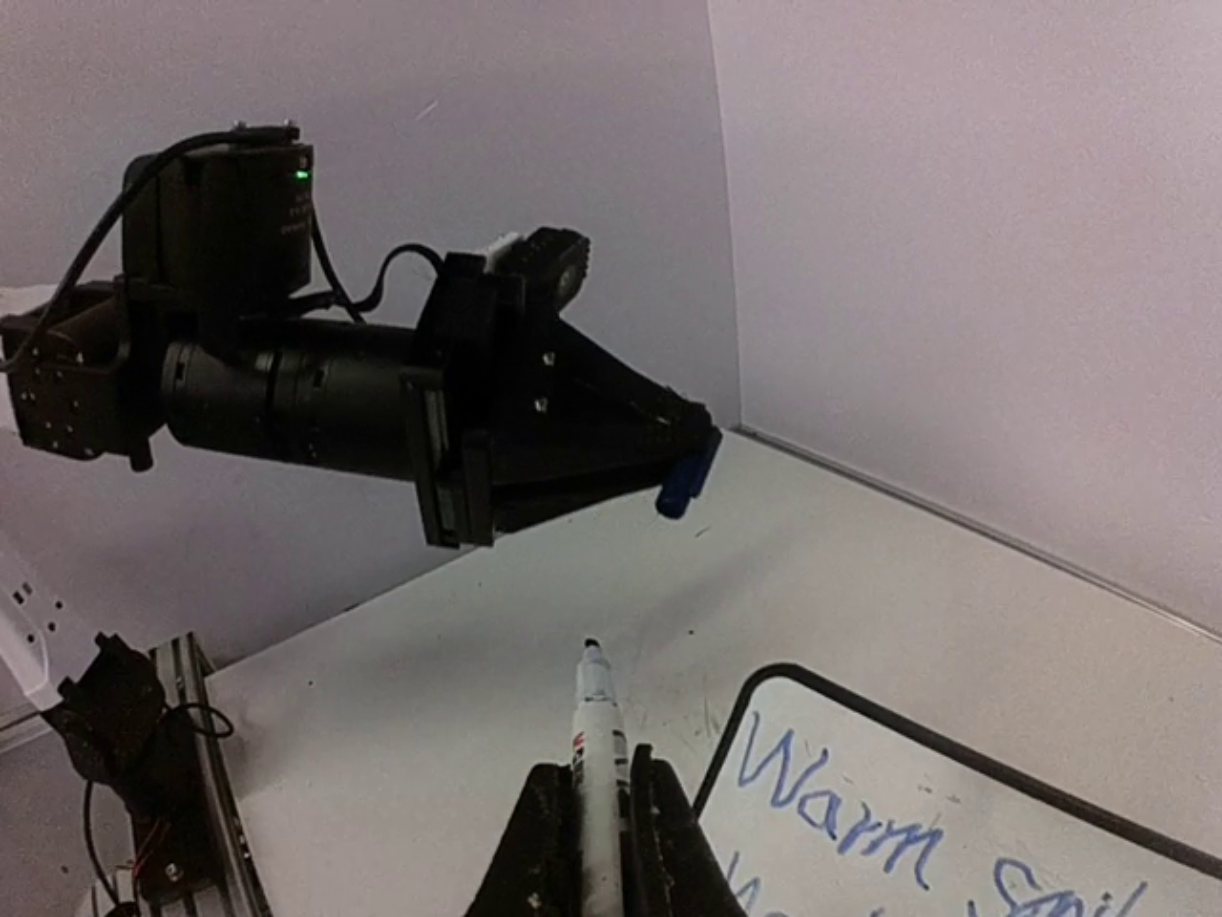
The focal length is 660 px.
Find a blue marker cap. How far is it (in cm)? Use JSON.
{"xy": [680, 488], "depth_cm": 24.3}
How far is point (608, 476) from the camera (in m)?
0.241
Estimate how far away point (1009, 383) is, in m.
0.567
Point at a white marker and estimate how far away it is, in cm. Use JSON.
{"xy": [600, 744], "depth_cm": 10.1}
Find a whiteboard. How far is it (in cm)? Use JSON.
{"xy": [842, 810], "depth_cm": 22.2}
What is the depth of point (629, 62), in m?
0.650
